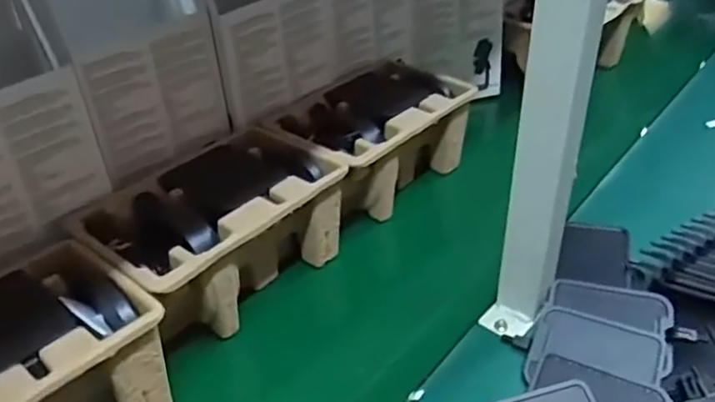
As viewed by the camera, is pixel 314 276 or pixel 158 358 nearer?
pixel 158 358

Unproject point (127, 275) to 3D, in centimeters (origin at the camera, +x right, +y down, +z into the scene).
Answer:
(-17.5, 5.7, 47.2)

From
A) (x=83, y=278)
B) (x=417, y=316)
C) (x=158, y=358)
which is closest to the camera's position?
(x=158, y=358)

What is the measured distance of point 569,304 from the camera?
54.7cm

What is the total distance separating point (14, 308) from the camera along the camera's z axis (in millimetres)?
486

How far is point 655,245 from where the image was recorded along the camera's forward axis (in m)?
0.602

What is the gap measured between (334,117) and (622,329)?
14.12 inches

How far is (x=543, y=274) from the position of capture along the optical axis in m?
0.533

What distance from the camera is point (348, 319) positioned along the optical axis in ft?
2.043

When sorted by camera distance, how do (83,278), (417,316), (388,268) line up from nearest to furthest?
(83,278) → (417,316) → (388,268)

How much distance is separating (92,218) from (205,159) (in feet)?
0.410

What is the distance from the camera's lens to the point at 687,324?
51.4cm

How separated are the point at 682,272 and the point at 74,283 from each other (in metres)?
0.525

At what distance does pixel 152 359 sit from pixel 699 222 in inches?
20.83

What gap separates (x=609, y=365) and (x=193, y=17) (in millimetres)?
496

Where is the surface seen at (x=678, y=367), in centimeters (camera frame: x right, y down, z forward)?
(25.2, 13.0, 48.7)

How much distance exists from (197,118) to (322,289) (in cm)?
22.3

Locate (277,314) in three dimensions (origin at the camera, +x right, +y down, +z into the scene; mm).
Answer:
(-79, 112, 611)

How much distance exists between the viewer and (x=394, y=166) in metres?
0.667

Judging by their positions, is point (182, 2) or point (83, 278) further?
point (182, 2)

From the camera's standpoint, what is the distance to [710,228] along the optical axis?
60.7 cm

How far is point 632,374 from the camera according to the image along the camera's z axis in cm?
48.8
